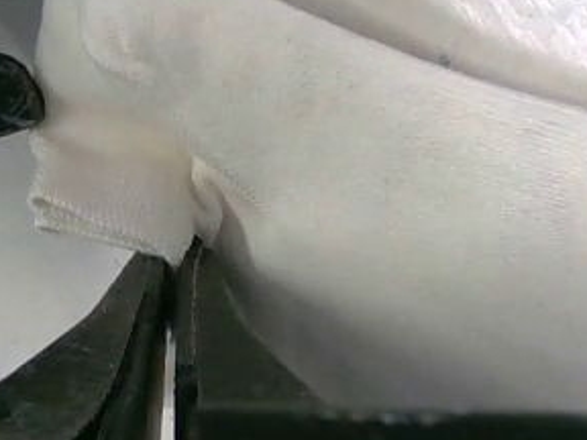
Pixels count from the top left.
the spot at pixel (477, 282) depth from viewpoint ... 4.3in
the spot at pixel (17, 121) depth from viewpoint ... 5.4in
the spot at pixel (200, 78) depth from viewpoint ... 5.0in
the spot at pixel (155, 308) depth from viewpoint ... 4.4in
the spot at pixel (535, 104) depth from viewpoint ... 3.9in
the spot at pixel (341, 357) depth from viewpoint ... 5.2in
